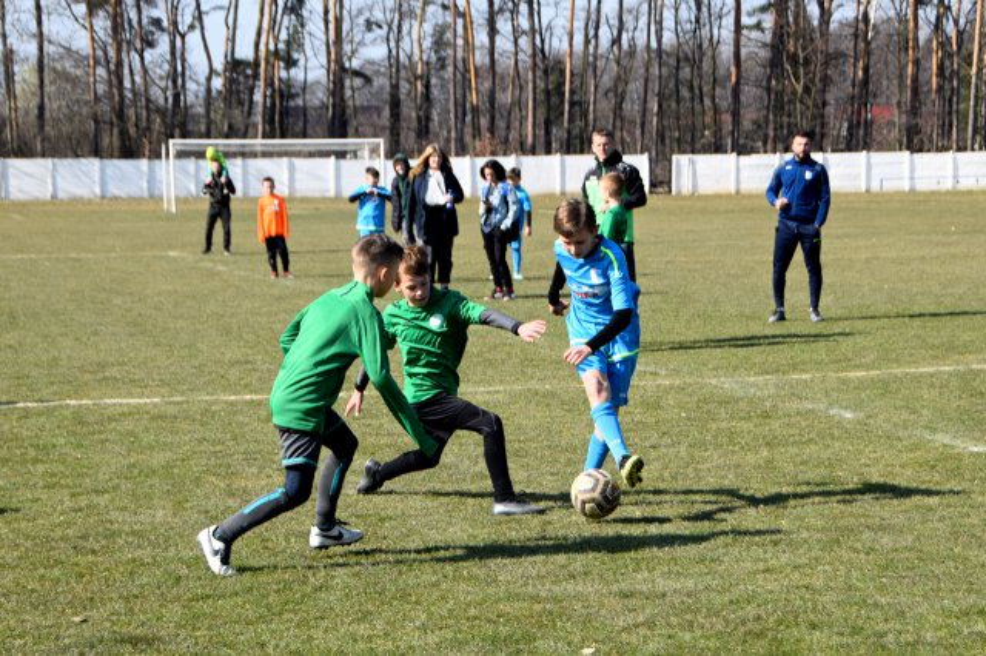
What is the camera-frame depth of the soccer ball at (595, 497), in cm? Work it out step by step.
Edges: (570, 493), (621, 493)
Actual span parallel to the image plane ≈ 24.8 cm
Apparent span = 621 − 570 = 51 px
Focal length ≈ 1420 px
Distance from the camera = focal length × actual span ÷ apparent span = 1420 × 24.8 ÷ 51 = 690.5 cm
